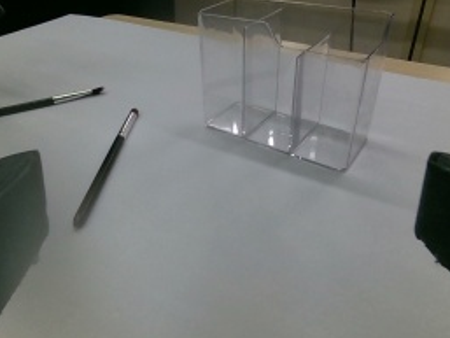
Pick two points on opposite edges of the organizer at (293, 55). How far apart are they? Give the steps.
Physical size: about 11.6 cm
Edges: (280, 150), (296, 2)
Apparent size = sqrt((296 - 280)^2 + (150 - 2)^2) = 149 px
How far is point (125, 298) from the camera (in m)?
0.20
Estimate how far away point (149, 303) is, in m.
0.19
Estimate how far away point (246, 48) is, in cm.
27.2
